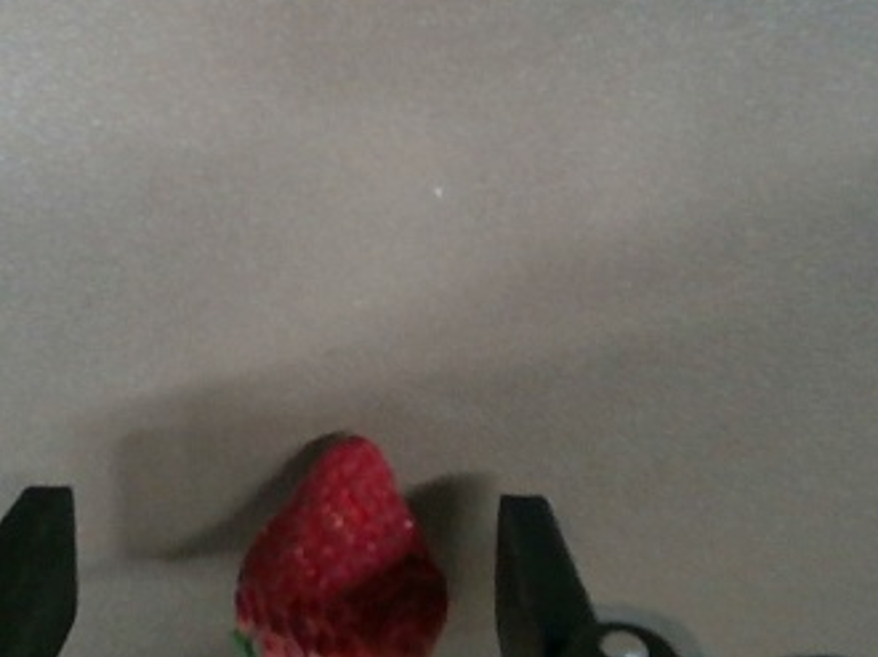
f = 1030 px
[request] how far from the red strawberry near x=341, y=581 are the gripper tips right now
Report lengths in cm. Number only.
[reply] 2.0
